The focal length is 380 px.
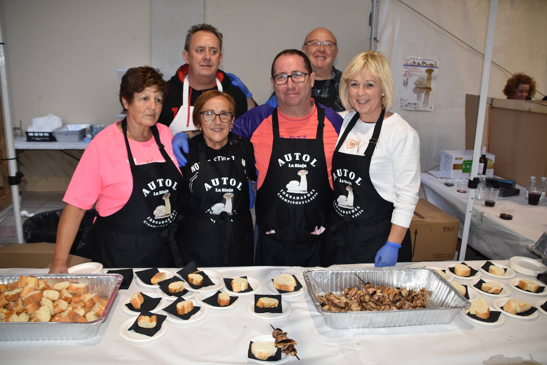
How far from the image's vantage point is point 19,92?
5.69 m

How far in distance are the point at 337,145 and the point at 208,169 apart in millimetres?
752

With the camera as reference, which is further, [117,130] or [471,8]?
[471,8]

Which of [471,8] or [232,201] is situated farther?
[471,8]

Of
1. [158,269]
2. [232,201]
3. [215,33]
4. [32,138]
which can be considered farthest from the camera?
[32,138]

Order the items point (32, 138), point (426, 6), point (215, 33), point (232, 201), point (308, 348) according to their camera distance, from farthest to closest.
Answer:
point (32, 138), point (426, 6), point (215, 33), point (232, 201), point (308, 348)

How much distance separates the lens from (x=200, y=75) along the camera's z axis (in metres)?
2.62

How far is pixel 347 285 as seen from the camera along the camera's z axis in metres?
1.73

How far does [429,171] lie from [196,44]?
292 cm

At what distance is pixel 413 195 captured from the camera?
1.90m

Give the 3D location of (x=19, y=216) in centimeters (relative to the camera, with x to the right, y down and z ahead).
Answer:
(-177, 23, 264)

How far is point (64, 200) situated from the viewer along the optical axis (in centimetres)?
180

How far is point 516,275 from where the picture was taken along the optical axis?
74.7 inches

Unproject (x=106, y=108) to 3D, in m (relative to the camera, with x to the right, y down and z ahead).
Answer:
(-2.56, -1.13, 5.81)

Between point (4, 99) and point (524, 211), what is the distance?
378 centimetres

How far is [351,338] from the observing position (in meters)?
1.37

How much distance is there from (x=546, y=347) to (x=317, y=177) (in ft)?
4.19

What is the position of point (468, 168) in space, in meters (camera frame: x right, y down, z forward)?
(1.98, -0.14, 3.85)

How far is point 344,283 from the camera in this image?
1.72 m

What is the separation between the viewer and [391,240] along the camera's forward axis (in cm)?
193

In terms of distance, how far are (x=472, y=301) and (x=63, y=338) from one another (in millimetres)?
1570

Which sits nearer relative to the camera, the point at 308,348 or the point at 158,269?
the point at 308,348

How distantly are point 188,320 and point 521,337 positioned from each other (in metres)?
1.24
